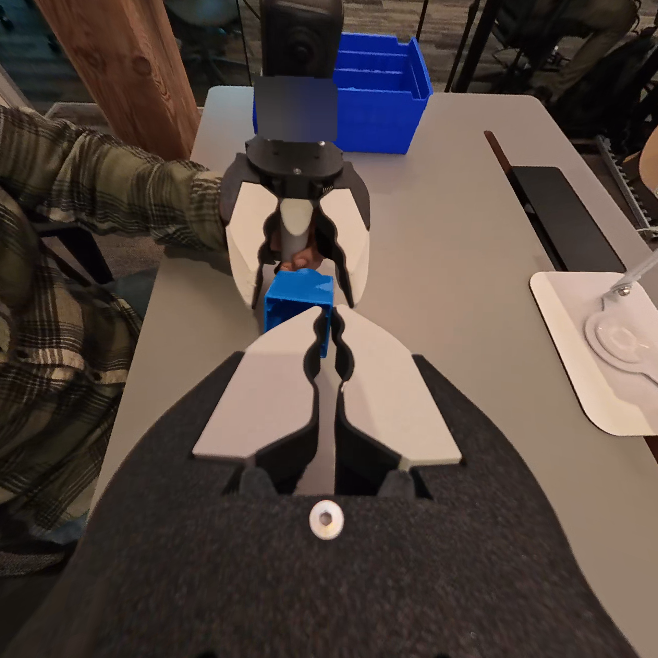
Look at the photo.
Which is closer: the grey table near x=445, y=228, point x=172, y=111?
Answer:
When the grey table near x=445, y=228 and point x=172, y=111 are compared by distance to the camera, the closer is the grey table near x=445, y=228.
Is point x=446, y=36 nearer the camera than point x=507, y=252 is? True or false?
Answer:
false
I wonder if point x=599, y=401 is further away from the camera than point x=569, y=228. True or false?
Answer:
false
Between point x=569, y=228 and the grey table near x=445, y=228, how far is it?
Answer:
The straight-line distance between the grey table near x=445, y=228 and point x=569, y=228 is 21.1 cm.
Which is more close to camera, point x=312, y=228 or point x=257, y=553?
Answer:
The nearer to the camera, of point x=312, y=228 and point x=257, y=553, is point x=257, y=553.
How far is point x=312, y=228 away from point x=507, y=252?
Answer:
Point x=312, y=228 and point x=507, y=252 sit about 35.0 cm from each other.
